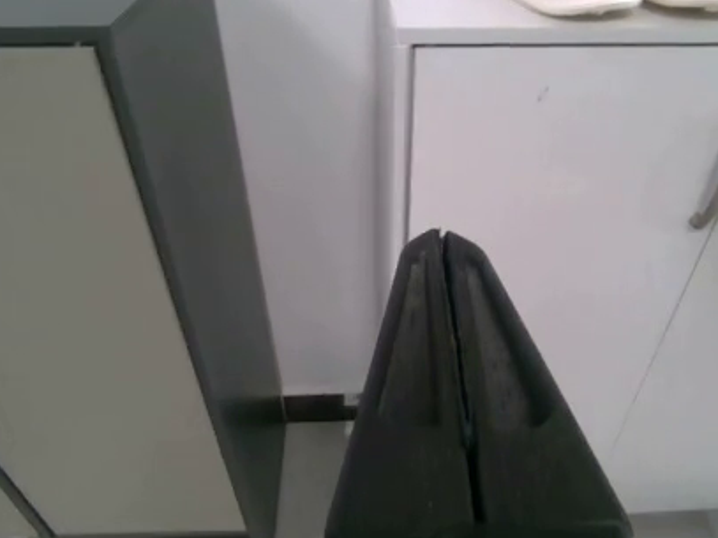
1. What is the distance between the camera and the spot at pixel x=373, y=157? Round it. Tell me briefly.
From the viewpoint of this photo, the spot at pixel x=373, y=157 is 63 cm away.
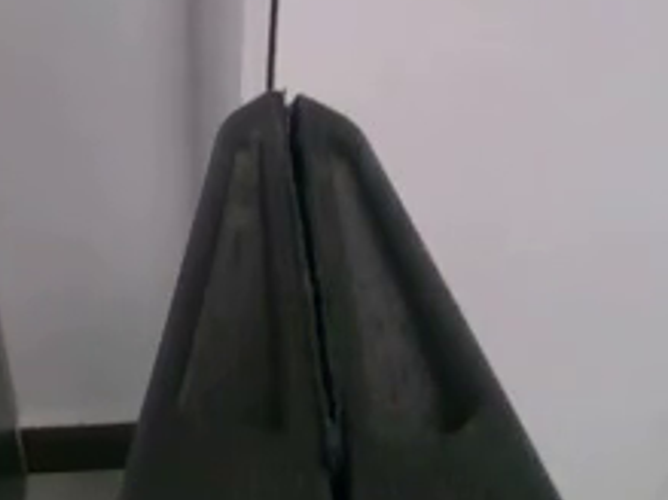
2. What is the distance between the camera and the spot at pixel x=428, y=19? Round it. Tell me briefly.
From the viewpoint of this photo, the spot at pixel x=428, y=19 is 31 cm away.
